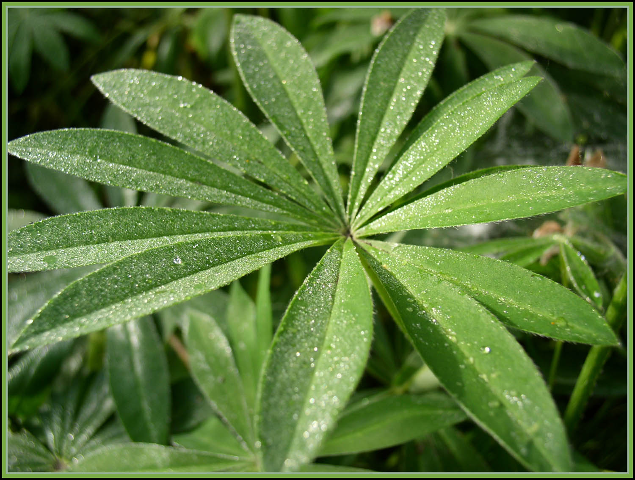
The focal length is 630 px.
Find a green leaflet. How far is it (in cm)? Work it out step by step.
Location: (155, 283)
Edge pixels: (13, 346), (328, 235)
Apparent span = sqrt((328 - 13)**2 + (346 - 235)**2) = 334 px
Physical span ~ 6.4 cm
Distance from the camera = focal length * physical span / apparent span = 630 * 6.4 / 334 = 12.1 cm
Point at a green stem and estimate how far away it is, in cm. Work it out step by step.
Location: (595, 360)
Edge pixels: (567, 430), (625, 274)
Apparent span = sqrt((625 - 567)**2 + (430 - 274)**2) = 166 px
Physical span ~ 4.1 cm
Distance from the camera = focal length * physical span / apparent span = 630 * 4.1 / 166 = 15.6 cm
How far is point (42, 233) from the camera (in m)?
0.13
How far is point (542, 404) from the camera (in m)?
0.11
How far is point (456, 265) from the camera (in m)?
0.13
